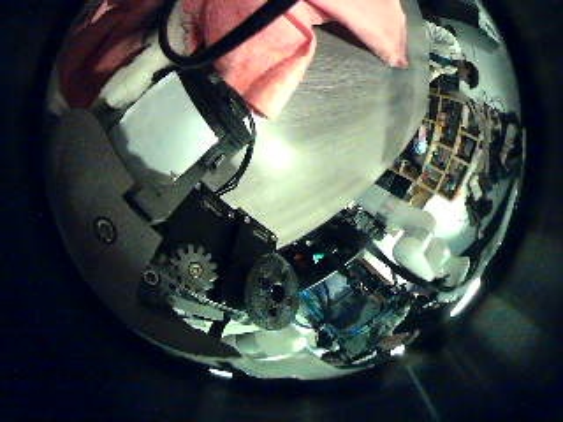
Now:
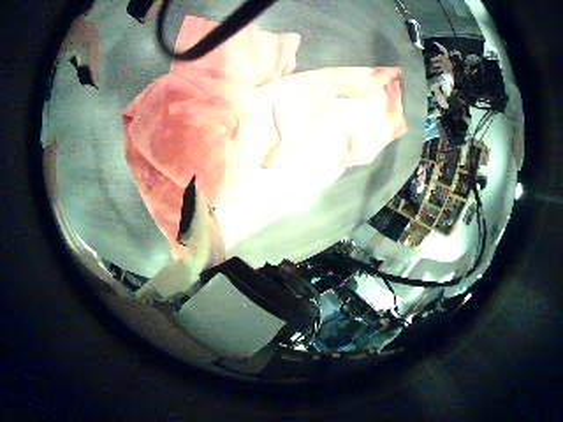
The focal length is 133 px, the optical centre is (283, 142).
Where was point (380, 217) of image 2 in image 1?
[384, 178]
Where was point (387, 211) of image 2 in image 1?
[389, 173]
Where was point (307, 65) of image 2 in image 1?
out of view
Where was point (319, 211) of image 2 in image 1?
[303, 160]
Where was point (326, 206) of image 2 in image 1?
[315, 150]
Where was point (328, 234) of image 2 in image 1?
[326, 201]
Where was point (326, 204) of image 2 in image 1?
[315, 147]
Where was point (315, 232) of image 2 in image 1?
[304, 200]
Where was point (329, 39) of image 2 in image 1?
out of view
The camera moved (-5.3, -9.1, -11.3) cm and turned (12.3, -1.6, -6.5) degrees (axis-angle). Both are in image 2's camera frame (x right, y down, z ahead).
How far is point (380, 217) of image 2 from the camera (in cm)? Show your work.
In image 1: (384, 178)
Lens distortion: too large to triangulate
Estimated depth ≈ 163.7 cm
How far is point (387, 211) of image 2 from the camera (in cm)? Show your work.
In image 1: (389, 173)
Lens distortion: too large to triangulate
Estimated depth ≈ 165.2 cm
